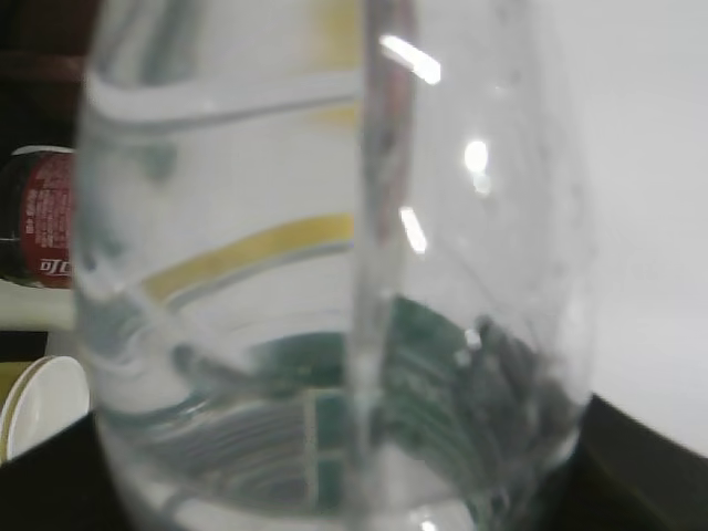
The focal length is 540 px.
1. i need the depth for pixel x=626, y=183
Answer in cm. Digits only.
38.1
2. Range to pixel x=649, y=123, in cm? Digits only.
38.0
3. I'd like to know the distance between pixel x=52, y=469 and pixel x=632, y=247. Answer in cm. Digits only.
38.8
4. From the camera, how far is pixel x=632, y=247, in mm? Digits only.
379
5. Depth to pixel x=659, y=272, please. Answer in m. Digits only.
0.376
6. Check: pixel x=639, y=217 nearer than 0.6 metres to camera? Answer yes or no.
Yes.
